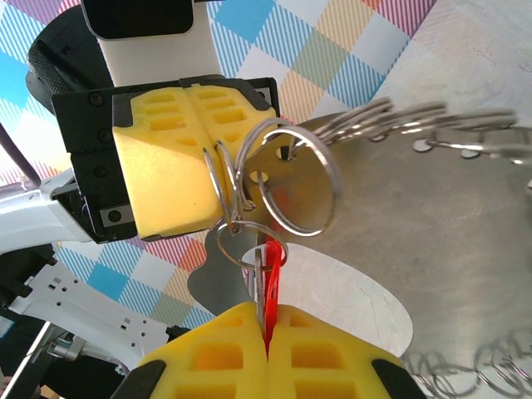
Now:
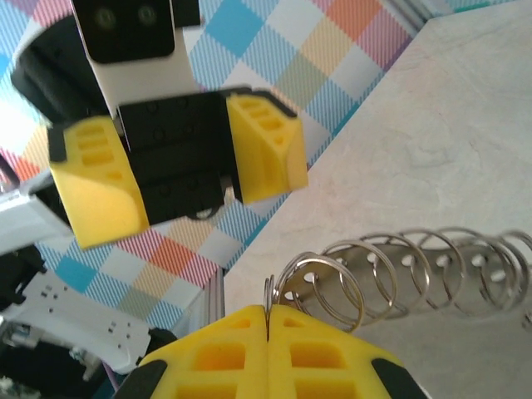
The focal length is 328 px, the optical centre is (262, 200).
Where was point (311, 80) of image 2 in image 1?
[330, 57]
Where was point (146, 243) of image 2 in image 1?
[174, 246]
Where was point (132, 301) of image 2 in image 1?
[165, 308]
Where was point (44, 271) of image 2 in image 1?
[53, 263]
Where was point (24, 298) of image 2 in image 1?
[30, 290]
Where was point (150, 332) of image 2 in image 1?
[168, 330]
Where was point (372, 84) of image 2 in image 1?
[400, 54]
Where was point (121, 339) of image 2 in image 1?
[136, 337]
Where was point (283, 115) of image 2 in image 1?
moved
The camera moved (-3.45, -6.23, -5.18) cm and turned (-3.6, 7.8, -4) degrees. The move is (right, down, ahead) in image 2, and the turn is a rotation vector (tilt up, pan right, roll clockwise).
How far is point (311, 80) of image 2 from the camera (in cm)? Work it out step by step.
Match in image 1: (330, 57)
Lens distortion: small
Corrected for the turn = (330, 57) rotated by (3.6, -7.8, 4) degrees = (296, 39)
Disparity in y = 39 − 80 = -41 px
Pixels from centre = 39 − 200 = -161 px
Depth = (focal length × move down − pixels from centre × move ahead) / disparity = (328 × (-6.23) − (-161) × (-5.18)) / (-41) = (-2043.44 − 833.98) / (-41) = -2877.42 / (-41) = 70.2 cm
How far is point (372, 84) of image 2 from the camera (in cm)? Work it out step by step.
Match in image 1: (400, 54)
Lens distortion: small
Corrected for the turn = (400, 54) rotated by (3.6, -7.8, 4) degrees = (363, 45)
Disparity in y = 45 − 84 = -39 px
Pixels from centre = 45 − 200 = -155 px
Depth = (focal length × move down − pixels from centre × move ahead) / disparity = (328 × (-6.23) − (-155) × (-5.18)) / (-39) = (-2043.44 − 802.9) / (-39) = -2846.34 / (-39) = 73.0 cm
